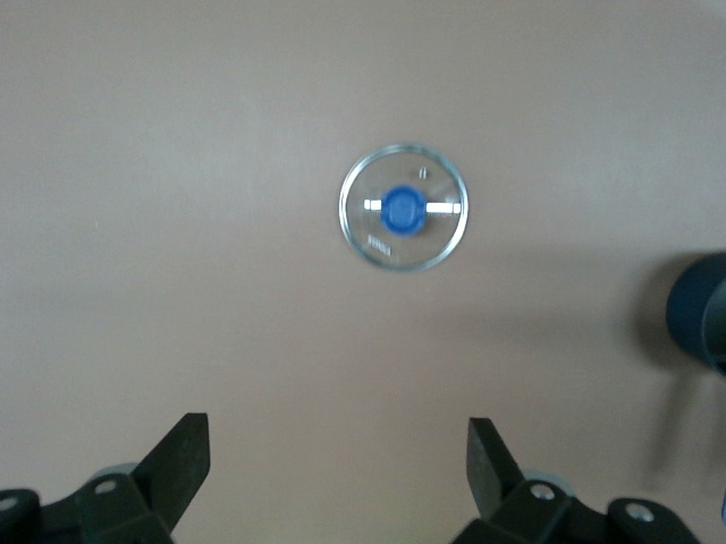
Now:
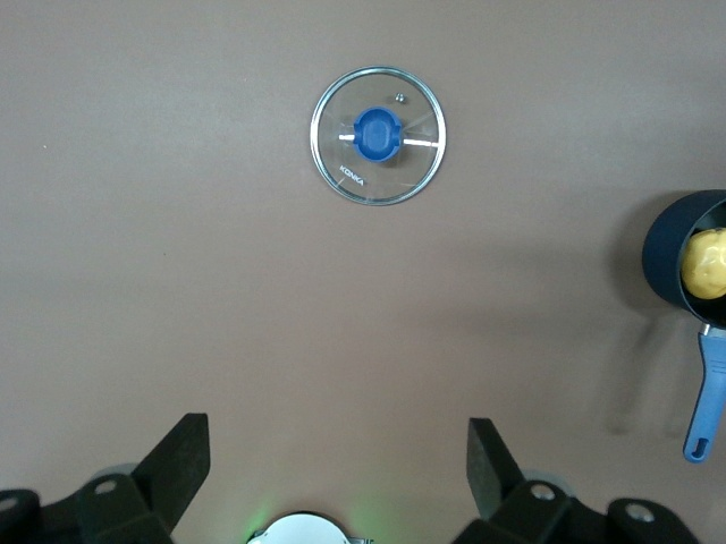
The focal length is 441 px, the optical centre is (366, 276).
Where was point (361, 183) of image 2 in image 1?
[387, 251]
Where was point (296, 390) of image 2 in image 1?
[328, 447]
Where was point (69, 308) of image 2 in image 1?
[115, 370]
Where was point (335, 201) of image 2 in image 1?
[363, 267]
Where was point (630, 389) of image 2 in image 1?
[661, 446]
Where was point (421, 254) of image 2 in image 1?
[447, 316]
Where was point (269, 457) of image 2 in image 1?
[302, 513]
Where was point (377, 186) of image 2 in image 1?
[402, 254]
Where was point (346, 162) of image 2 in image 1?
[373, 232]
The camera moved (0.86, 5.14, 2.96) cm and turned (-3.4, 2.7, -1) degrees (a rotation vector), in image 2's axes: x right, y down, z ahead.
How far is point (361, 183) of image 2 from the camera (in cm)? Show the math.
Same point in image 1: (387, 251)
Lens distortion: small
With the camera's turn undone = (387, 251) rotated by (3.4, -2.7, 1) degrees = (367, 225)
Disparity in y = 225 - 183 = 42 px
Pixels from centre = 225 - 276 = -51 px
Depth = (focal length × move down - pixels from centre × move ahead) / disparity = (441 × 5.14 - (-51) × 2.96) / 42 = (2266.74 - (-150.96)) / 42 = 2417.7 / 42 = 57.6 cm
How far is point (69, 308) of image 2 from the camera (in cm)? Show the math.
Same point in image 1: (115, 370)
Lens distortion: small
With the camera's turn undone = (115, 370) rotated by (3.4, -2.7, 1) degrees = (88, 341)
Disparity in y = 341 - 308 = 33 px
Pixels from centre = 341 - 276 = 65 px
Depth = (focal length × move down - pixels from centre × move ahead) / disparity = (441 × 5.14 - 65 × 2.96) / 33 = (2266.74 - 192.4) / 33 = 2074.34 / 33 = 62.9 cm
